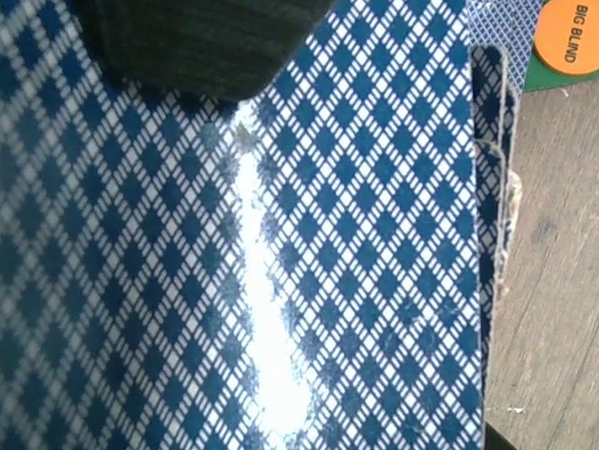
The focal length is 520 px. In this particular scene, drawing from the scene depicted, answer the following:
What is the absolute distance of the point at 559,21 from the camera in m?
0.293

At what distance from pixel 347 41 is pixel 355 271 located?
23mm

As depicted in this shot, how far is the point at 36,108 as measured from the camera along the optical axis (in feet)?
0.134

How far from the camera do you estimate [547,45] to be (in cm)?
29.3

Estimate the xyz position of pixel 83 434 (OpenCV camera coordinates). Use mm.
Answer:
(-17, 17, 42)

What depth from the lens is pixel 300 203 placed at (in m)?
0.052

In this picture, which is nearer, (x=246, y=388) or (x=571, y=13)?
(x=246, y=388)

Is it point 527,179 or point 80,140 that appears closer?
point 80,140

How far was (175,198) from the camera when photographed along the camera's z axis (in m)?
0.048

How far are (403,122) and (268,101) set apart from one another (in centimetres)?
1.4

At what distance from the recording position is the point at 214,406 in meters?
0.049

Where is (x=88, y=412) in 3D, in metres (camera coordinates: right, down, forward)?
(-0.017, 0.015, 0.043)

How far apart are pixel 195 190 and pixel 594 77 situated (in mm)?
314

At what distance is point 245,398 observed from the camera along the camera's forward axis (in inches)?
1.97

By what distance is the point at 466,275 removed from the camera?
55 mm

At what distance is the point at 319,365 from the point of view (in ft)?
0.172

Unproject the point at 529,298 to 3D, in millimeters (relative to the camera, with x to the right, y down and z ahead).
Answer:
(129, 41, 290)

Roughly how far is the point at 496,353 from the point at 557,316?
0.132 ft

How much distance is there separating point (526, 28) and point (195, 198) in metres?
0.297

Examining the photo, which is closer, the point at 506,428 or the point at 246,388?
the point at 246,388
